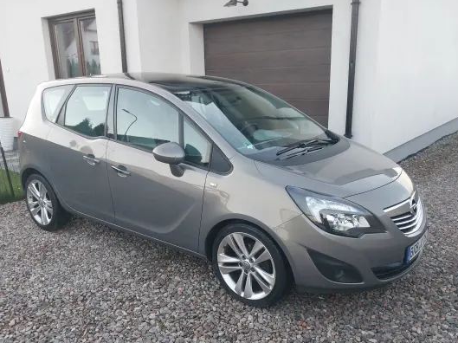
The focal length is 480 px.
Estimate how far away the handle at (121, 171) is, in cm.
387.2
